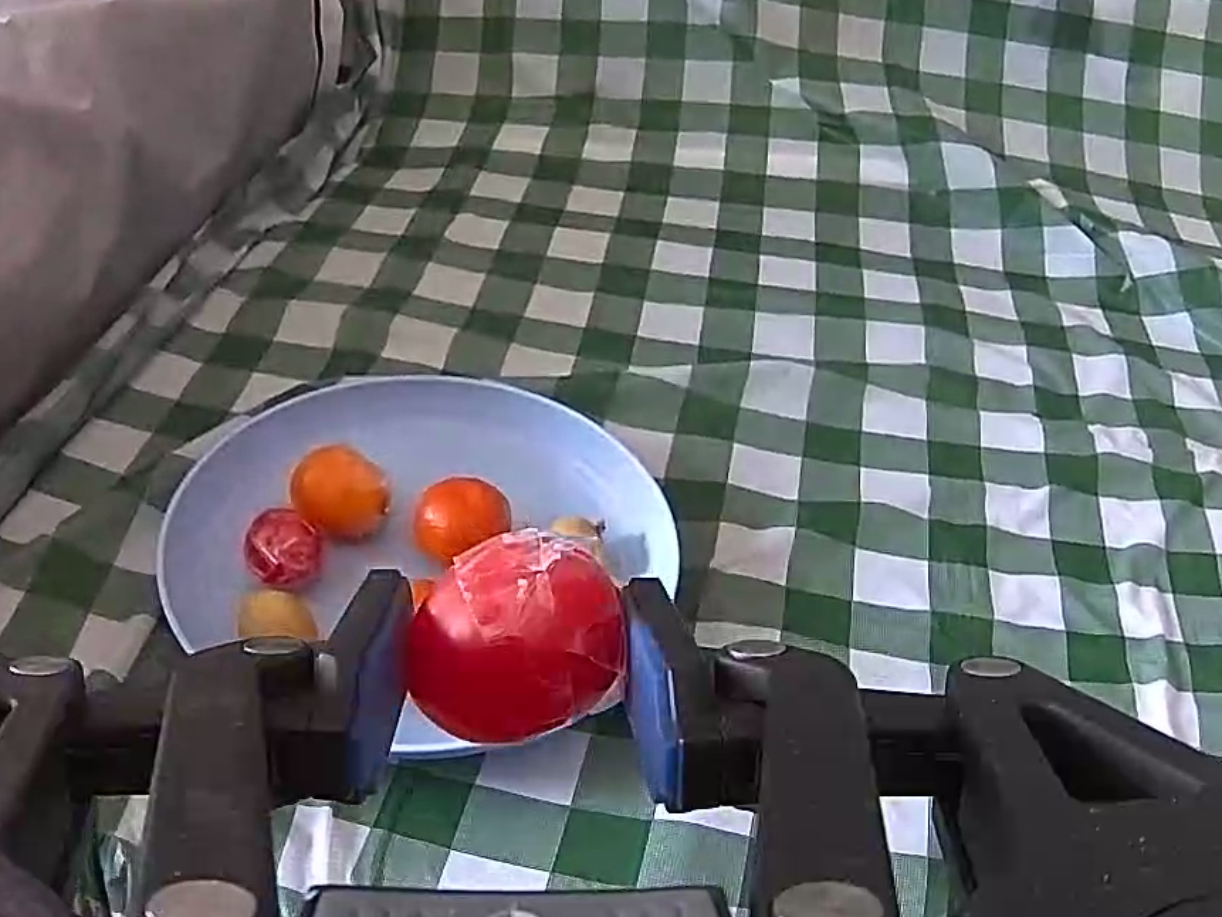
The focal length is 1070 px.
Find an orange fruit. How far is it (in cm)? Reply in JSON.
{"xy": [341, 491], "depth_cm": 41.4}
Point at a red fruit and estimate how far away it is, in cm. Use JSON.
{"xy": [514, 645], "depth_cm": 12.3}
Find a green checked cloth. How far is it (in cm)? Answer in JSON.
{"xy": [1050, 101], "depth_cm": 66.9}
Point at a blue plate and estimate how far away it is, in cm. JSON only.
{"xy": [427, 427], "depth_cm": 47.2}
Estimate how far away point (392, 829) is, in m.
0.324
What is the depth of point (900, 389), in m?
0.519
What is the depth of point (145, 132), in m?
0.519
